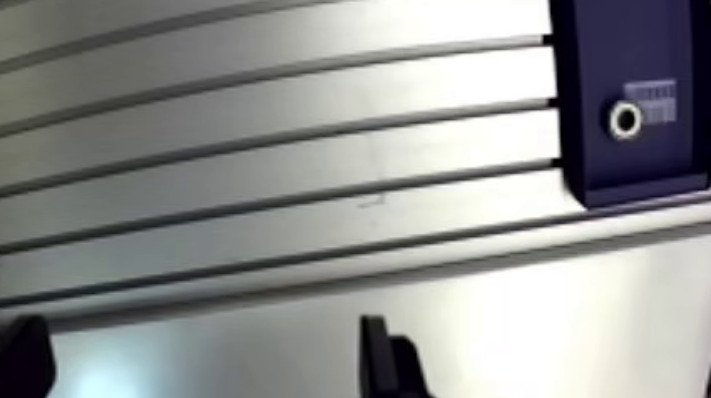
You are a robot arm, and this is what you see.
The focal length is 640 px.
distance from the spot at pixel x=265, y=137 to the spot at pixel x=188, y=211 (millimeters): 86
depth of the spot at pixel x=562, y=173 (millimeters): 505
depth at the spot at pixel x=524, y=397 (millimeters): 570
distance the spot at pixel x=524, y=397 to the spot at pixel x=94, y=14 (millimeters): 497
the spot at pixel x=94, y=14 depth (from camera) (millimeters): 433
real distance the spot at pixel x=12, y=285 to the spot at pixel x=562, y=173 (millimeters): 476
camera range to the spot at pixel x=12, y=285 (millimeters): 498
